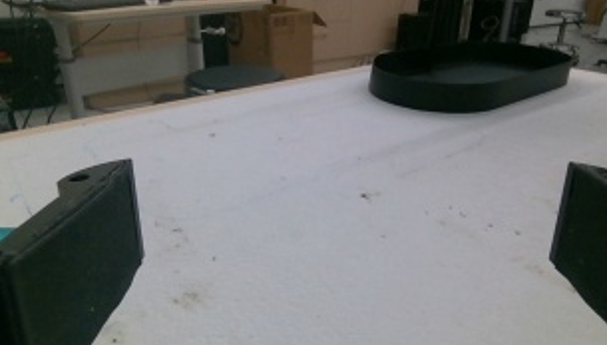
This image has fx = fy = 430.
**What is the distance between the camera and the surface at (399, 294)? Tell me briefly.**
Measured from the camera, the surface at (399, 294) is 196 mm away.

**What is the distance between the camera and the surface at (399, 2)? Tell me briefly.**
Measured from the camera, the surface at (399, 2) is 3351 mm away.

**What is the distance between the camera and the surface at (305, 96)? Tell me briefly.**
Measured from the camera, the surface at (305, 96) is 468 mm away.

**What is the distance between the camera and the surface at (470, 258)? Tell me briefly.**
Measured from the camera, the surface at (470, 258) is 220 mm away.

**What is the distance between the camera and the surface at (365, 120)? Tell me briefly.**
Measured from the camera, the surface at (365, 120) is 405 mm away.

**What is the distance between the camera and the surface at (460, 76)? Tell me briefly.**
Measured from the camera, the surface at (460, 76) is 558 mm away.

